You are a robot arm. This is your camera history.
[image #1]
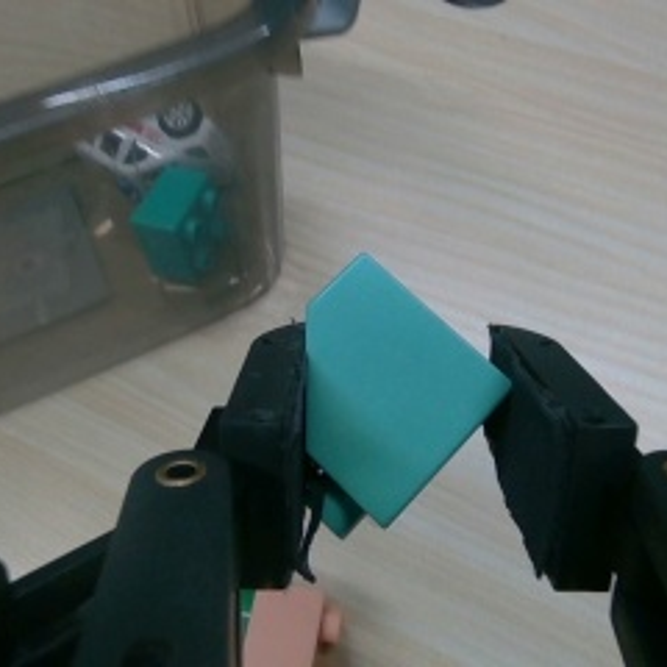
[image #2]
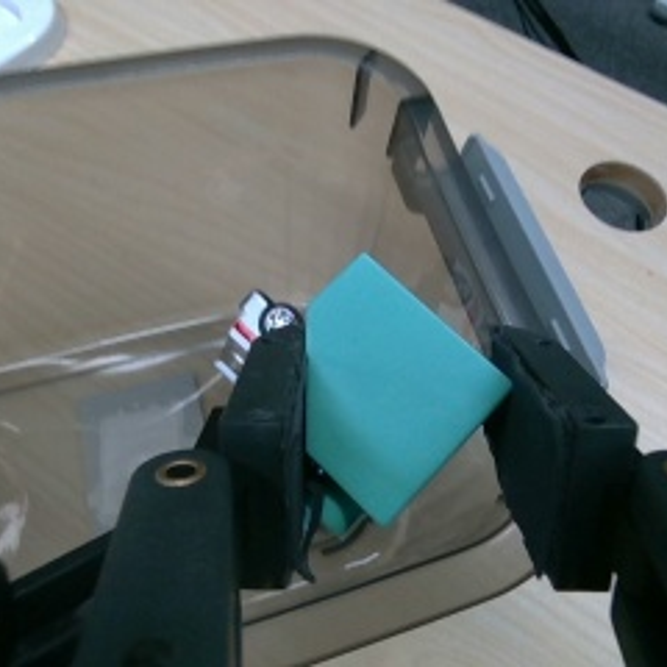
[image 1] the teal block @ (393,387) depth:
3.6 in
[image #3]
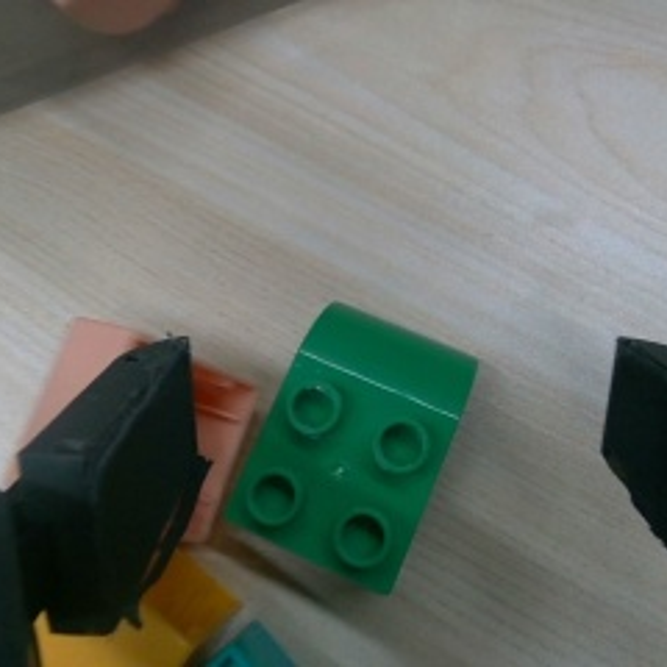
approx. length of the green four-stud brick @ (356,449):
1.8 in
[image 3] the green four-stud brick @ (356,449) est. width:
1.2 in
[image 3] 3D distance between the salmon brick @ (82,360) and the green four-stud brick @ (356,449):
1.9 in
